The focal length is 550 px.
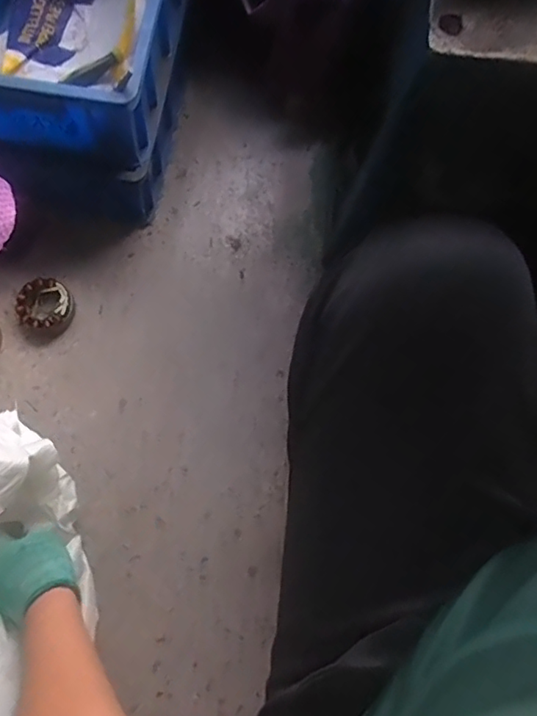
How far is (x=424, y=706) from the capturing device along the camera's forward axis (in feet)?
0.83

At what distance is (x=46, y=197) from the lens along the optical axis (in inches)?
31.48

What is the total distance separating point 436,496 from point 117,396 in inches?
21.64

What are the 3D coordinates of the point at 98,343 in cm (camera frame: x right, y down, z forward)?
(-27.2, -2.3, 84.2)

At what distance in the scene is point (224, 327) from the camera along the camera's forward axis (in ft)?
2.87

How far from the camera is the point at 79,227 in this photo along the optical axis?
84.1 centimetres

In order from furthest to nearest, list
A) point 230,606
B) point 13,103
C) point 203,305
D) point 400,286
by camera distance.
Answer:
point 203,305 > point 230,606 > point 13,103 > point 400,286

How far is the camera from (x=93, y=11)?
2.615 feet

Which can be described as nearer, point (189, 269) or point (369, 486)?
point (369, 486)

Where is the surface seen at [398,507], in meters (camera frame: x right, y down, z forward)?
(0.092, 0.109, 0.420)

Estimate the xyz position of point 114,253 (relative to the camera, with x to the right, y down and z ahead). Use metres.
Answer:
(-0.257, -0.172, 0.877)

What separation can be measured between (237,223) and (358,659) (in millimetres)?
700

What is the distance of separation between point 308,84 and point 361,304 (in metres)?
0.65

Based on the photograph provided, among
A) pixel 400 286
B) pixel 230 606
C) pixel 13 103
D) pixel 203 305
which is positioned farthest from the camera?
pixel 203 305

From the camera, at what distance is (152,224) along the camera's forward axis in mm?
897

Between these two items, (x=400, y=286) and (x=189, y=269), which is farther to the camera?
(x=189, y=269)

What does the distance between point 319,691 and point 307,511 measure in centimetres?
12.3

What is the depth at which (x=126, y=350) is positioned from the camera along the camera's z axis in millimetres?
848

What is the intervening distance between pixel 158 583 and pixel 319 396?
18.72 inches

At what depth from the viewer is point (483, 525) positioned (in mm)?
385

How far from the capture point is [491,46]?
0.50 metres

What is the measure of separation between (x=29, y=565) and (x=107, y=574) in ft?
0.81

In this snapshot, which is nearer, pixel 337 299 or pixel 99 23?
pixel 337 299
